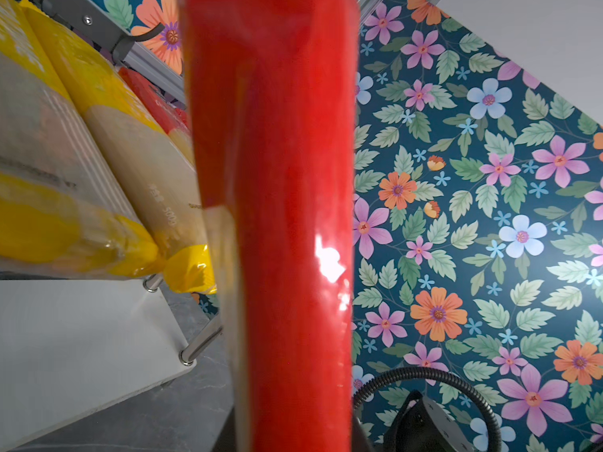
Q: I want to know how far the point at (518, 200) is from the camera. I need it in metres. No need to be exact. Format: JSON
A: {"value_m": 0.62}
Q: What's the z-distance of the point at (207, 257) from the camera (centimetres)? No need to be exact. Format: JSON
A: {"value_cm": 15}
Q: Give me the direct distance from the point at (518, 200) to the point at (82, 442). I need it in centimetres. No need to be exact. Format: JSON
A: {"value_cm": 90}
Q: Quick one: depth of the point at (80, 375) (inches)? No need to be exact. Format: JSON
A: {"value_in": 14}
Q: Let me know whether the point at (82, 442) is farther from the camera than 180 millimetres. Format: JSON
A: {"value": true}
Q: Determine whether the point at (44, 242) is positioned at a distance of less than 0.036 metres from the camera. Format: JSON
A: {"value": false}
